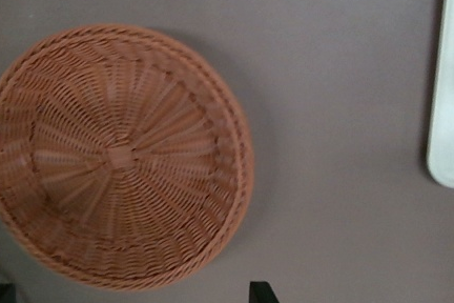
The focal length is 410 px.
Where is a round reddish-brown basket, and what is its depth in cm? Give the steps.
Location: (118, 145)
Endpoints: (117, 25), (117, 288)
Span in pixels = 288 − 25 = 263 px
Actual span ≈ 28.7 cm
Depth = focal length × actual span ÷ span in pixels = 410 × 28.7 ÷ 263 = 44.7 cm
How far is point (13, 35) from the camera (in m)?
0.463
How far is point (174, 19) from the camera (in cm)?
44.4
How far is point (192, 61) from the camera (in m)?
0.399
